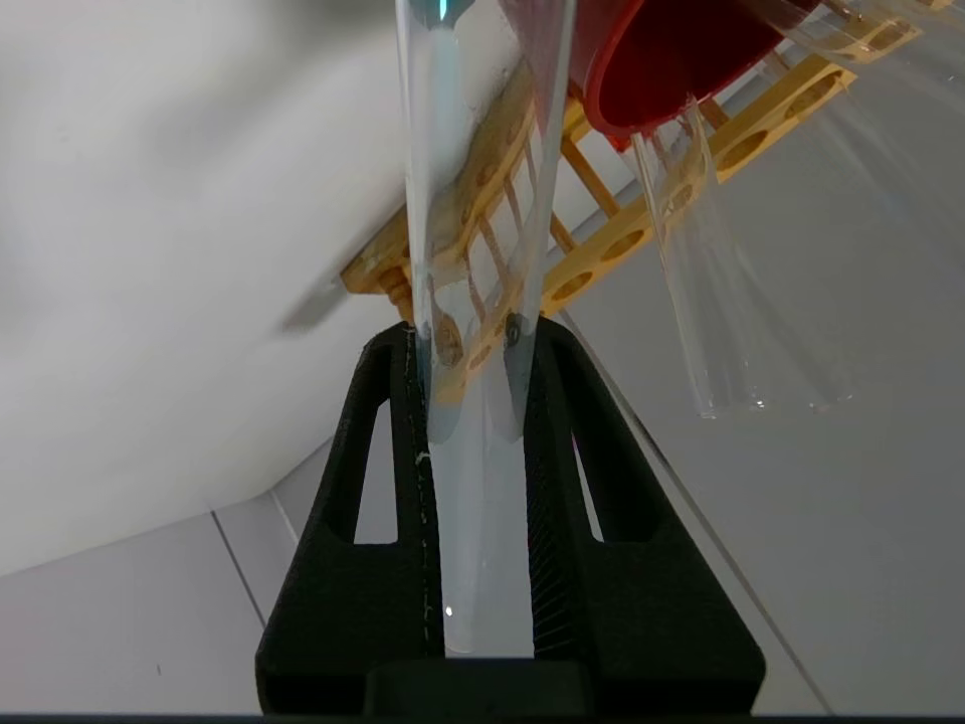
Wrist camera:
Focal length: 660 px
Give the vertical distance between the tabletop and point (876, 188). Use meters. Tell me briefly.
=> Relative to the tabletop, the height of point (876, 188) is 0.110 m.
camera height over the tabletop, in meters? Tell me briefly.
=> The camera is 0.162 m above the tabletop.
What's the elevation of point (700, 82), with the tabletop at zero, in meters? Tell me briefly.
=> Measured up from the tabletop, point (700, 82) is at 0.088 m.
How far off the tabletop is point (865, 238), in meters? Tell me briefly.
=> Relative to the tabletop, the height of point (865, 238) is 0.133 m.
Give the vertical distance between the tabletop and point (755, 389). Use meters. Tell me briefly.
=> Relative to the tabletop, the height of point (755, 389) is 0.177 m.
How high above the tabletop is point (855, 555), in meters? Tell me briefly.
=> Measured up from the tabletop, point (855, 555) is at 0.299 m.
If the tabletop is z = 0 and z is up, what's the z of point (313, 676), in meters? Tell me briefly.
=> Point (313, 676) is 0.167 m above the tabletop.
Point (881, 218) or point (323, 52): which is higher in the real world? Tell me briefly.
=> The one that's higher is point (881, 218).
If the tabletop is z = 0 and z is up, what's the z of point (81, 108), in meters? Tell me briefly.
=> Point (81, 108) is 0.000 m above the tabletop.
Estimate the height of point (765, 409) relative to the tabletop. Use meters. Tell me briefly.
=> Measured up from the tabletop, point (765, 409) is at 0.192 m.
